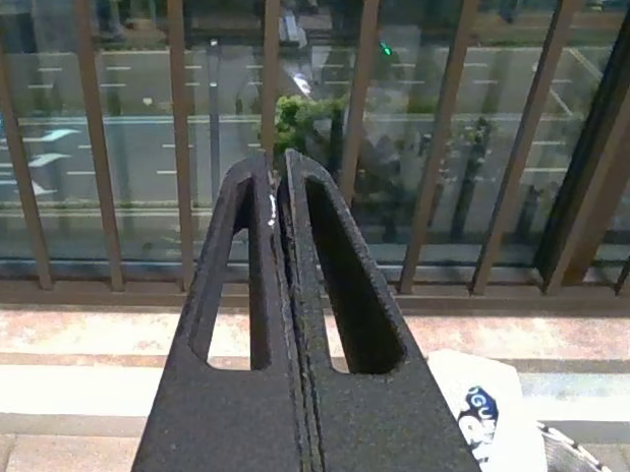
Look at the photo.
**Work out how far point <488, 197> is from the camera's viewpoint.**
approx. 114.0 cm

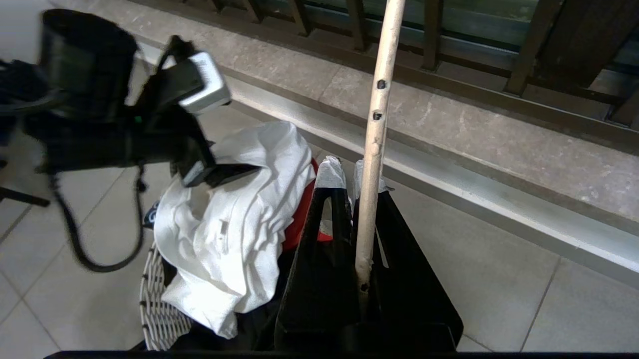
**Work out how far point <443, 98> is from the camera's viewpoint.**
approx. 54.6 cm

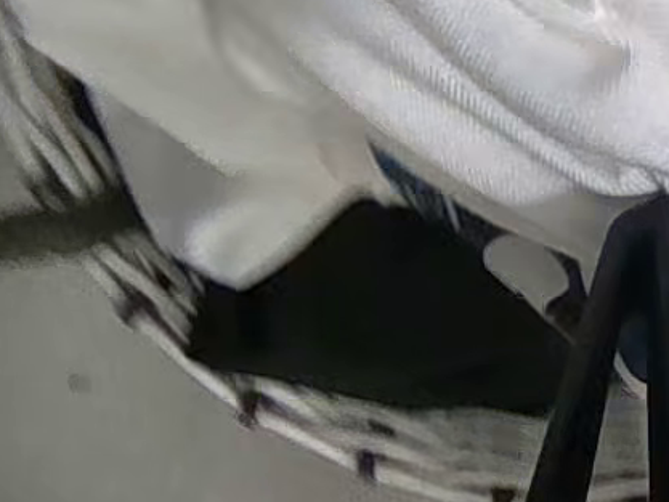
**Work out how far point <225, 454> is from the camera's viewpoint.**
approx. 68.7 cm

